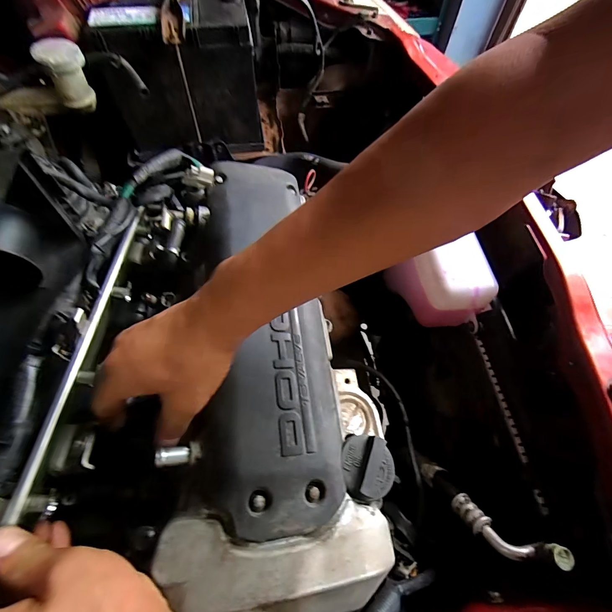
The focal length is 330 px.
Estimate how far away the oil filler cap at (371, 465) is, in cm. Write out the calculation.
Edge pixels: (368, 435), (368, 504)
Real size ≈ 6.1 cm
Size in pixels = 504 - 435 = 69 px
Distance = focal length × real size / size in pixels = 330 × 6.1 / 69 = 29.2 cm
